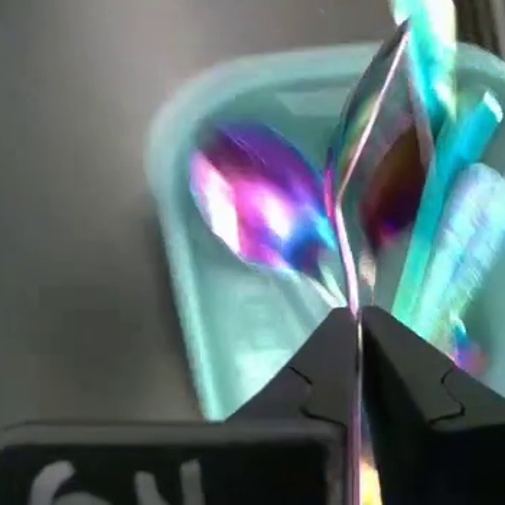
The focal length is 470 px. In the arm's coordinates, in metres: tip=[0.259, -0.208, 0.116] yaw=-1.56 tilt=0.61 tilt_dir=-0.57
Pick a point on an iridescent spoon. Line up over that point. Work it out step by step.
Iridescent spoon: at (254, 181)
Where the gripper would land: (242, 321)
Gap right in the image ~ -0.007 m (measured parallel to the ground, though from here the point appears right of the landing spot)
Gap up in the image ~ 0.052 m
Image right, in the arm's axes = (cos(yaw), sin(yaw)) = (cos(-1.56), sin(-1.56)) = (0.011, -1.000)
Image up, in the arm's axes = (-sin(yaw), cos(yaw)) = (1.000, 0.011)
Move = gap right * image right + gap up * image up = -0.007 * (0.011, -1.000) + 0.052 * (1.000, 0.011) = (0.052, 0.008) m
Target = tip + move = (0.259, -0.208) + (0.052, 0.008) = (0.311, -0.200) m
Length of the move = sqrt(0.052**2 + 0.008**2) = 0.053 m
Lined up already (within 0.02 m)? 0.053 >= 0.02, so no
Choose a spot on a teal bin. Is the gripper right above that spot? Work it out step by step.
Teal bin: at (251, 310)
Where the gripper would land: (242, 321)
Gap right in the image ~ 0.004 m
Gap up in the image ~ 0.005 m
Image right, in the arm's axes = (cos(yaw), sin(yaw)) = (cos(-1.56), sin(-1.56)) = (0.011, -1.000)
Image up, in the arm's axes = (-sin(yaw), cos(yaw)) = (1.000, 0.011)
Move = gap right * image right + gap up * image up = 0.004 * (0.011, -1.000) + 0.005 * (1.000, 0.011) = (0.005, -0.004) m
Target = tip + move = (0.259, -0.208) + (0.005, -0.004) = (0.264, -0.212) m
Length of the move = sqrt(0.005**2 + (-0.004)**2) = 0.006 m
Lined up (within 0.02 m)? 0.006 < 0.02, so yes
